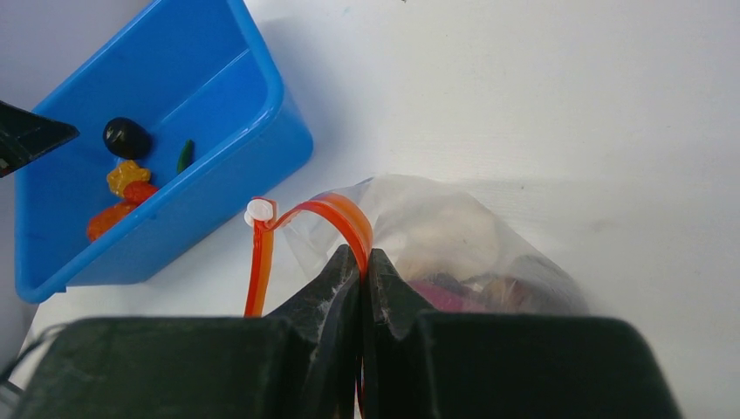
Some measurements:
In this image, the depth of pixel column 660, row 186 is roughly 31.1 centimetres.
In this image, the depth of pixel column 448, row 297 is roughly 33.8 centimetres.
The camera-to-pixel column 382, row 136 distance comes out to 43.7 centimetres.
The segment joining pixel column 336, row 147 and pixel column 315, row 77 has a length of 11.9 centimetres.
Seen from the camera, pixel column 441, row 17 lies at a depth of 45.5 centimetres.
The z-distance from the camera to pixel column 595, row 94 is 35.5 centimetres.
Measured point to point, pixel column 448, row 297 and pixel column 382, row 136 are 19.8 centimetres apart.
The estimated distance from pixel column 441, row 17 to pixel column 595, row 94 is 20.4 centimetres.
